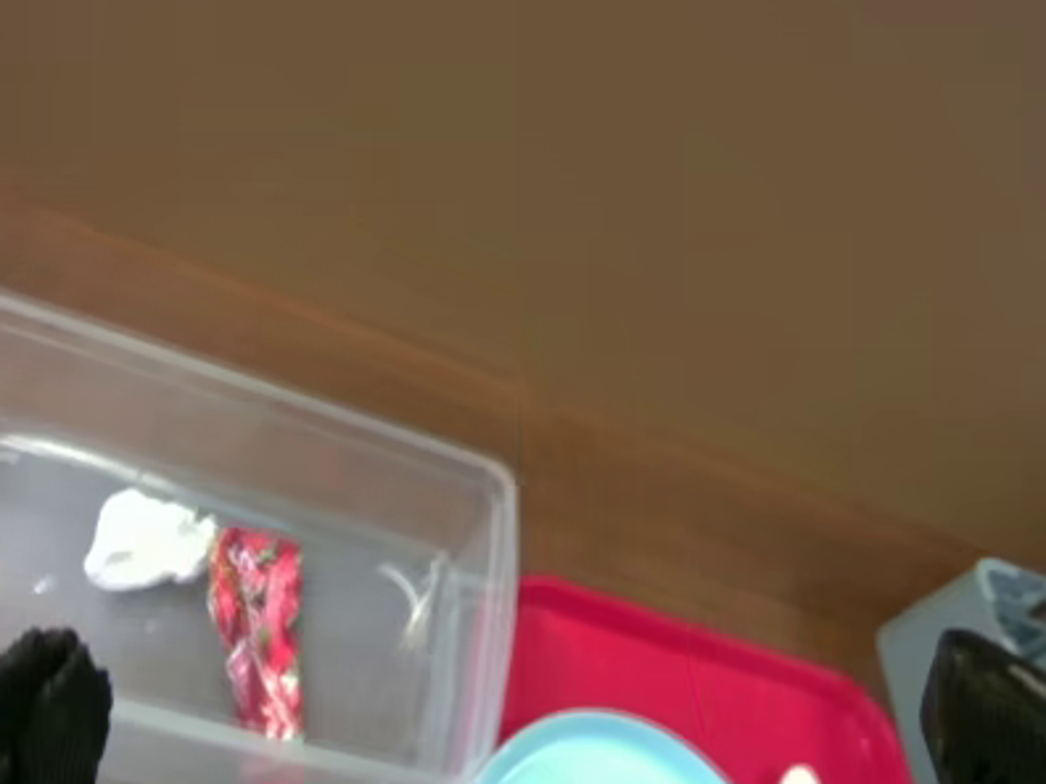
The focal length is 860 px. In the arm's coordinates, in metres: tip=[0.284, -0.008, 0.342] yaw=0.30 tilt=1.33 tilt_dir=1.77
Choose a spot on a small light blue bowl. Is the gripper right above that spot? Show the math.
Small light blue bowl: at (595, 780)
Going straight down, the gripper lands: below the picture
Gap right in the picture ≈ 0.185 m
Gap up in the picture ≈ 0.156 m
Picture right, in the arm's axes = (cos(yaw), sin(yaw)) = (cos(0.30), sin(0.30)) = (0.955, 0.296)
Picture up, in the arm's axes = (-sin(yaw), cos(yaw)) = (-0.296, 0.955)
Move = gap right × picture right + gap up × picture up = 0.185 × (0.955, 0.296) + 0.156 × (-0.296, 0.955) = (0.130, 0.204) m
Goal = tip + move = (0.284, -0.008) + (0.130, 0.204) = (0.414, 0.196) m
Length of the move = √(0.130² + 0.204²) = 0.242 m
Lined up (within 0.02 m)? 0.242 ≥ 0.02, so no
